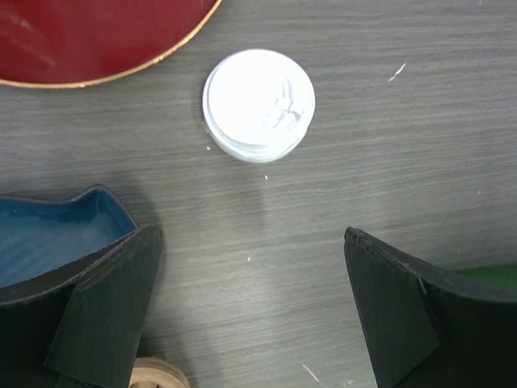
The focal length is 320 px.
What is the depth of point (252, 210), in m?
0.278
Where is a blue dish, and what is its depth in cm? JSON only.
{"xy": [48, 242], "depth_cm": 23.4}
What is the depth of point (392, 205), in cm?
30.0
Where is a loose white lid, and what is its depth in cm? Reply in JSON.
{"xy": [258, 105], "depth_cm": 24.4}
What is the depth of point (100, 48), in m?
0.247
